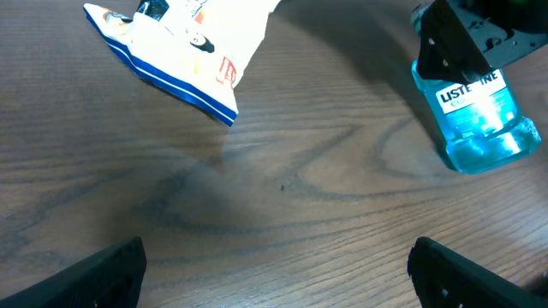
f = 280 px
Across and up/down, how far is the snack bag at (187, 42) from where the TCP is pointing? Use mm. 66 mm to the left and 57 mm up, then it's aligned.
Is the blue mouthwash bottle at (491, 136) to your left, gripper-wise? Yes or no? no
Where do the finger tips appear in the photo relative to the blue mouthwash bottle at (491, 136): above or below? The finger tips appear below the blue mouthwash bottle at (491, 136) in the photo.
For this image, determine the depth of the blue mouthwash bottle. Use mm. The depth is 265 mm.
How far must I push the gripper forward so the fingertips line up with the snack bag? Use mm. 150 mm.
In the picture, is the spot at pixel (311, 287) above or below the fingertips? The spot at pixel (311, 287) appears below the fingertips in the picture.
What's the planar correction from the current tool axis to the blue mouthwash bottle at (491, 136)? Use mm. The alignment correction needed for the blue mouthwash bottle at (491, 136) in the gripper's frame is 208 mm to the right and 29 mm down.
